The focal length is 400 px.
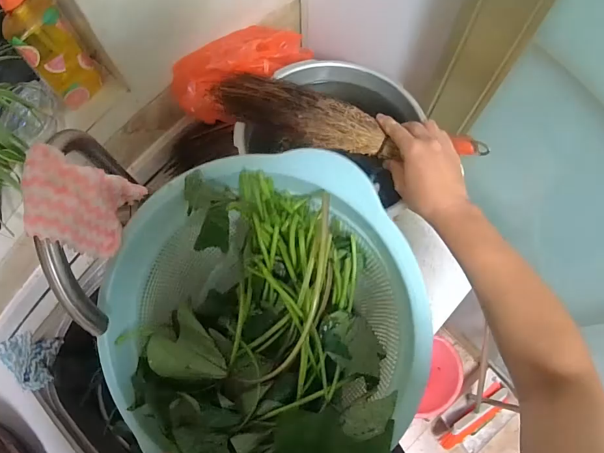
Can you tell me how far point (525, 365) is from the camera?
283mm

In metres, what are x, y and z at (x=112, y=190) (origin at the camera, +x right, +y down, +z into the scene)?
(-0.173, -0.037, 0.338)

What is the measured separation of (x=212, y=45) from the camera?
54.9cm

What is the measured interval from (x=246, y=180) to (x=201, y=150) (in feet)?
1.08

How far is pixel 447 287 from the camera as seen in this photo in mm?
629

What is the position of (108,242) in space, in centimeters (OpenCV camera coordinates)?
(-18.3, 1.1, 34.9)

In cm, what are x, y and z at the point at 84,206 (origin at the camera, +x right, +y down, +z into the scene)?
(-18.3, -2.1, 30.3)

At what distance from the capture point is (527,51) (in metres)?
0.35

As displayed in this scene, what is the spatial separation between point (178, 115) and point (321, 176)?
435 millimetres

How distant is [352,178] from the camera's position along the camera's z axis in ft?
1.03

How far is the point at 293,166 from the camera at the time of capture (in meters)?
0.33

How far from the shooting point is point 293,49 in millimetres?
602

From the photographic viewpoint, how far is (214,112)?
0.57 metres

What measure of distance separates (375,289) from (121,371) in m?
0.27

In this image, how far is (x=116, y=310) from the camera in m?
0.36

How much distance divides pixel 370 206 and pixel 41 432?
2.312 feet
